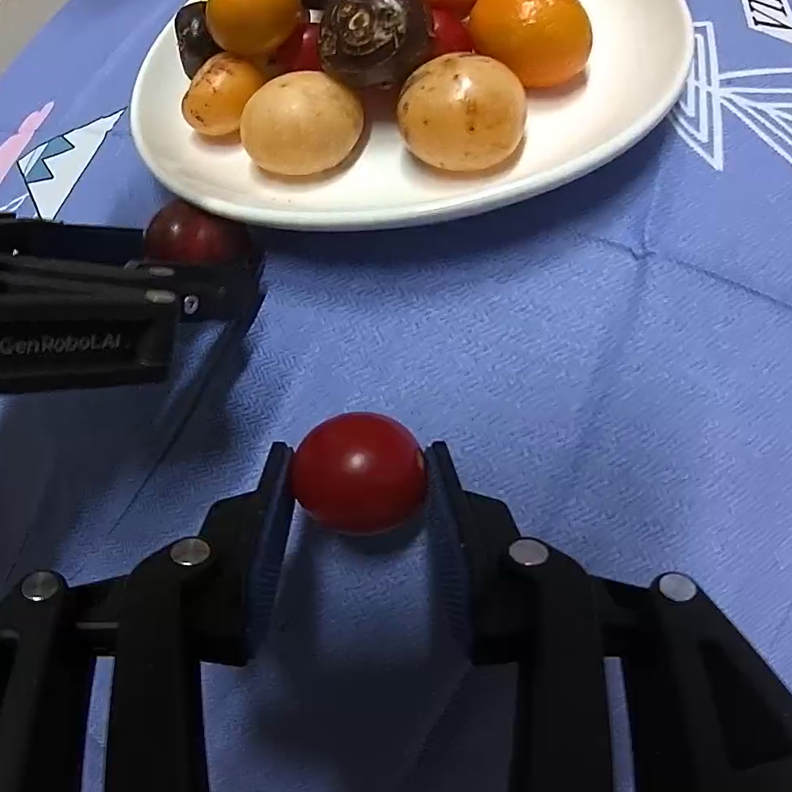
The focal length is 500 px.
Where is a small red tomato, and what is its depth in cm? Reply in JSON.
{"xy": [357, 469], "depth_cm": 10.2}
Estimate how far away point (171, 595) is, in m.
0.06
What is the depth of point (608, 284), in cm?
14.6
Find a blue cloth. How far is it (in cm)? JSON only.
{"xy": [729, 358], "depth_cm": 12.5}
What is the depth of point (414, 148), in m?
0.16
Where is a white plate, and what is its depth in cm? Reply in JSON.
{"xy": [638, 67], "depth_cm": 15.3}
